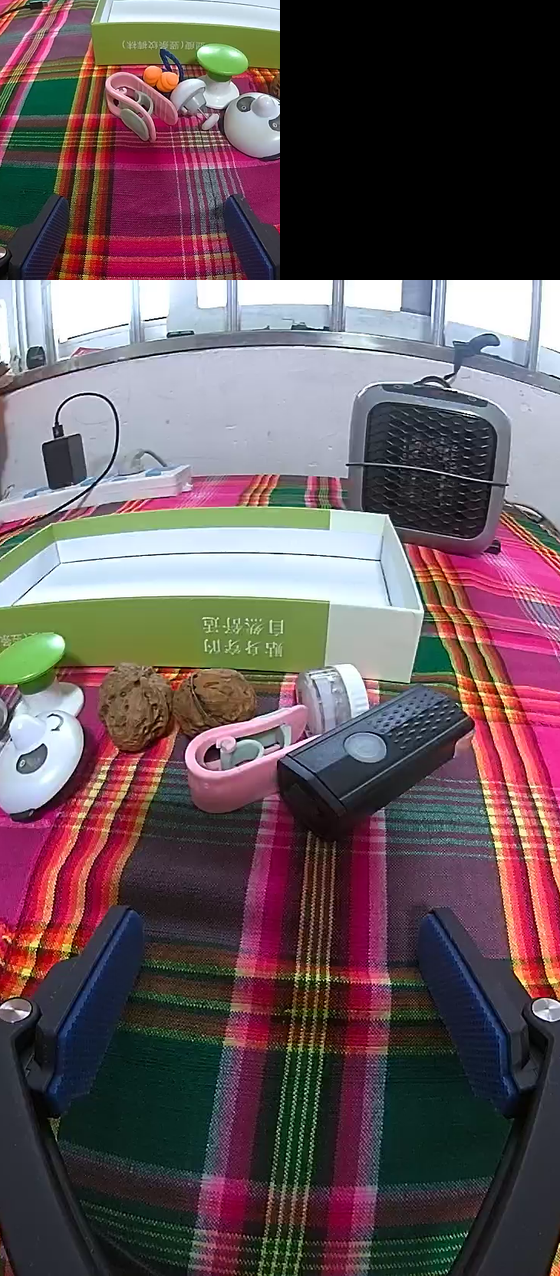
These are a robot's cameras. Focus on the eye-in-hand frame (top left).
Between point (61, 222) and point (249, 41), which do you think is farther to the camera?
point (249, 41)

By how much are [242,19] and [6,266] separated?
0.296m

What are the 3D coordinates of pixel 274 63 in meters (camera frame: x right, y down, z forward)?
(0.108, -0.061, 0.188)

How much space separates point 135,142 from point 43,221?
7.2cm

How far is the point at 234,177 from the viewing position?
0.433ft

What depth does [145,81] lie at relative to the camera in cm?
15.3

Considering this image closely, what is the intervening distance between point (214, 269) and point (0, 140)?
14.2 cm

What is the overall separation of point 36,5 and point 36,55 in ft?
0.390

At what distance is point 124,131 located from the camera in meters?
0.153

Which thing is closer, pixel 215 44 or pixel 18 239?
pixel 18 239

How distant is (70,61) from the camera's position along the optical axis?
0.202 m

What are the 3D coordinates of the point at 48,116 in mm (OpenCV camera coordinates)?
(-59, -15, 164)

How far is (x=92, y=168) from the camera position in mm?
138

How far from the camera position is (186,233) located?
0.114 metres

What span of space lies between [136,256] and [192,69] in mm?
140

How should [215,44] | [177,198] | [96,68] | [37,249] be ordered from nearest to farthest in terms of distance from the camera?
[37,249] < [177,198] < [215,44] < [96,68]

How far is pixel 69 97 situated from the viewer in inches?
6.89

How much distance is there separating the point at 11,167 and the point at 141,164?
0.075 metres

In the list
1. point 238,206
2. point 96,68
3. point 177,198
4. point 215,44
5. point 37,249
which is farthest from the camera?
point 96,68

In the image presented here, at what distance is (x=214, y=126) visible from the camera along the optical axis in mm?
155

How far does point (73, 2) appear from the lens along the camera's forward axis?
0.288 metres

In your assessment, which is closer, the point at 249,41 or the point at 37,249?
the point at 37,249

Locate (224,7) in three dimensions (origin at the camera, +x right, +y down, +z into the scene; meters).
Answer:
(0.098, -0.155, 0.272)
